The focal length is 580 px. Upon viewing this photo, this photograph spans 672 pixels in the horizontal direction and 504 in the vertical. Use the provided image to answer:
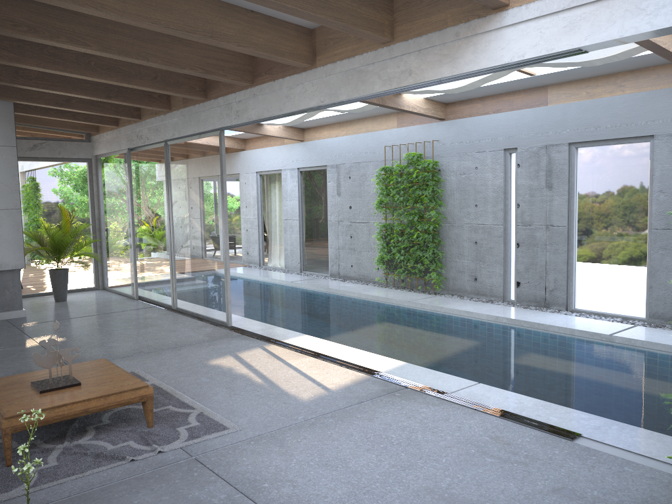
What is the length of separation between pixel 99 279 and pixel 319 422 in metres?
8.82

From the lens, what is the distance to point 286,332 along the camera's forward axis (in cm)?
779

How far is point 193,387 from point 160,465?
64.9 inches

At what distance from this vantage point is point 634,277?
7.94 meters

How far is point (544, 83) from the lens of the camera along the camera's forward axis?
8613 mm

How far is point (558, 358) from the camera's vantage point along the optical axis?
648 centimetres

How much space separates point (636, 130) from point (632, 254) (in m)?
1.66

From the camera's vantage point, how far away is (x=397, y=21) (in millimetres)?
5074

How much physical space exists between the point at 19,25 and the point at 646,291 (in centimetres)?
792

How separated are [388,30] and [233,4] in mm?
1501

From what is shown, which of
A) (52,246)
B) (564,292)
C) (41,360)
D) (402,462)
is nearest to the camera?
(402,462)

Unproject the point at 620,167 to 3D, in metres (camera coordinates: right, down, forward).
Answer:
(3.90, -1.16, 7.98)

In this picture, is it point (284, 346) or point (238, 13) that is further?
point (284, 346)

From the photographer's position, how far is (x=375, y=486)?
11.7ft

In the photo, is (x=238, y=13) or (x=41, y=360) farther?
(x=238, y=13)

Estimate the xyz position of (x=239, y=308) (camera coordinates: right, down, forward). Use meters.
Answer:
(-1.64, 0.96, 9.94)

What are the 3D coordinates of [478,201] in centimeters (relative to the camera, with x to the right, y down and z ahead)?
(239, -85, 975)

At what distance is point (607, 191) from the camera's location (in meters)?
8.14

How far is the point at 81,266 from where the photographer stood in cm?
1181

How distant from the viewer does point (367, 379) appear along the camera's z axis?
5685 millimetres

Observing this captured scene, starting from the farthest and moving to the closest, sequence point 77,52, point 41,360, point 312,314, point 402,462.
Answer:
point 312,314
point 77,52
point 41,360
point 402,462

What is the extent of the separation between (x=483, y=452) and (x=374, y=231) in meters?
7.96

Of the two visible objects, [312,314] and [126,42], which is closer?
[126,42]
